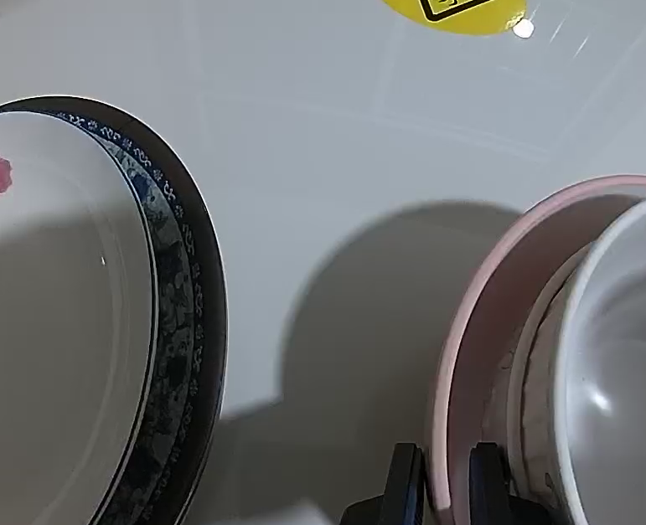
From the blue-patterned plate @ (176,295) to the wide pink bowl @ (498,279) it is 102 millimetres.
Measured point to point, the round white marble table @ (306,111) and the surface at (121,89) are 93 millimetres apart.
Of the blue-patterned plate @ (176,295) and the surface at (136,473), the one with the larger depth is the blue-patterned plate @ (176,295).
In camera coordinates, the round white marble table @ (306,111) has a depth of 226 millimetres.
